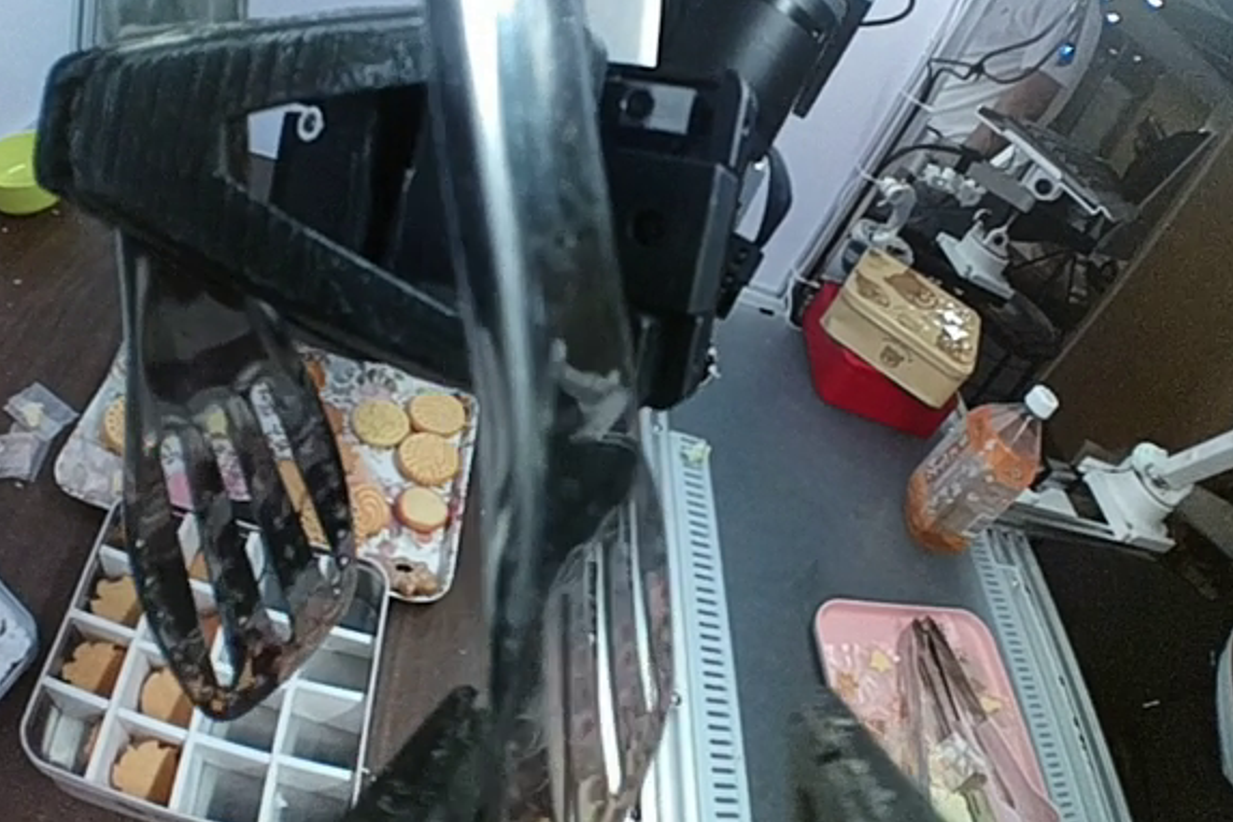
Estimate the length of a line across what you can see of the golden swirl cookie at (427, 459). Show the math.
Real span ≈ 4.9 cm
Endpoints: (397, 459), (459, 459)
Span in pixels = 459 - 397 = 62 px
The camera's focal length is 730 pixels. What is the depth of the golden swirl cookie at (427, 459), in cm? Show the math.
Distance = focal length · real span / span in pixels = 730 · 4.9 / 62 = 57.7 cm
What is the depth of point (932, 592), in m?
0.657
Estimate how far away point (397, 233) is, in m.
0.120
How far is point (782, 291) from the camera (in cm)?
96.5
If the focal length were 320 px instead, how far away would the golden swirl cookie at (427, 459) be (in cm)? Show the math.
Distance = focal length · real span / span in pixels = 320 · 4.9 / 62 = 25.3 cm
